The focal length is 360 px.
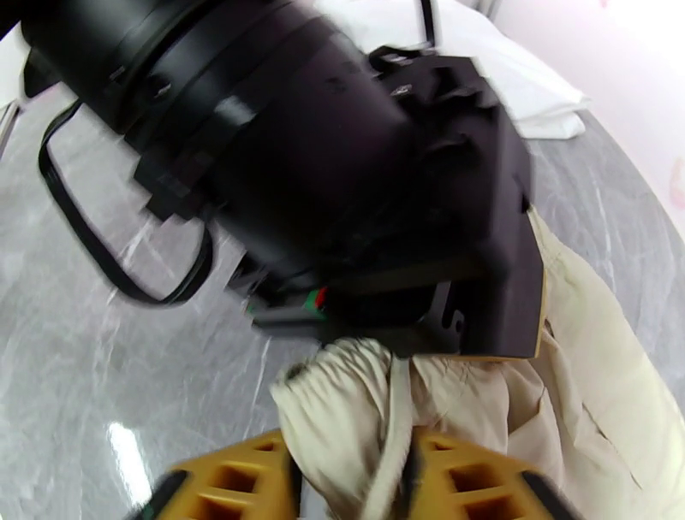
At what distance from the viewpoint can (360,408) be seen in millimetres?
81

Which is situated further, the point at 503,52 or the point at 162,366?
the point at 503,52

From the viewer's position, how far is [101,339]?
16.2cm

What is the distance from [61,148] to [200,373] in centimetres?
24.9

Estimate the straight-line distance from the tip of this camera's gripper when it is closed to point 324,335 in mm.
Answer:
32

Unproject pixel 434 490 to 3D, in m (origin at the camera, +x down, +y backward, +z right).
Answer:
(0.044, -0.058, 0.016)

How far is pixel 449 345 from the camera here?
0.266ft

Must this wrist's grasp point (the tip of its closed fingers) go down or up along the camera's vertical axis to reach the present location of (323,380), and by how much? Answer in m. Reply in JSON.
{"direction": "up", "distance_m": 0.021}

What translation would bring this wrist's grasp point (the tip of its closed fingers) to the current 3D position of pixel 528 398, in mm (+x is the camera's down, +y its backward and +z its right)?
(9, -43, 73)

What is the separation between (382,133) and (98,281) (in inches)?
7.77

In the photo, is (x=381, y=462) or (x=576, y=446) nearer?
(x=381, y=462)

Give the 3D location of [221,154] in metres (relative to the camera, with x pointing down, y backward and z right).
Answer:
(-0.020, -0.062, -0.024)

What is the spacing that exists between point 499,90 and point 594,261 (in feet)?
0.566

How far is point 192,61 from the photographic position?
2.03 inches

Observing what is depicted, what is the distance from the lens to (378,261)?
0.074 meters

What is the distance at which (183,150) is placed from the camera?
61 mm

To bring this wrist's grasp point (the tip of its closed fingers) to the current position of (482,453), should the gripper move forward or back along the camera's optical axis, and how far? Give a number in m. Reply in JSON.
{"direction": "back", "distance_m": 0.020}

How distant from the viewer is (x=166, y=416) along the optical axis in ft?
0.497

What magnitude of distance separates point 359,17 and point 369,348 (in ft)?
1.312

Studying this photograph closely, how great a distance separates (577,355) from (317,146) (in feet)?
0.618

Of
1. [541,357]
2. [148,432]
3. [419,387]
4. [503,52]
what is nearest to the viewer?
[419,387]

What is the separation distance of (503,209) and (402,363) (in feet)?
0.153

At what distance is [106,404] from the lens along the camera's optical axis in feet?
0.480

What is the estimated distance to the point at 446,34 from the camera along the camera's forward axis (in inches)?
12.85

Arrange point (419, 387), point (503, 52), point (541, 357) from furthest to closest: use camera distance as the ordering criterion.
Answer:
point (503, 52) → point (541, 357) → point (419, 387)

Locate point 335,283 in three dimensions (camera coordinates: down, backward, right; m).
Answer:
(0.005, -0.082, -0.004)

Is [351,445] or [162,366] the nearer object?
[351,445]
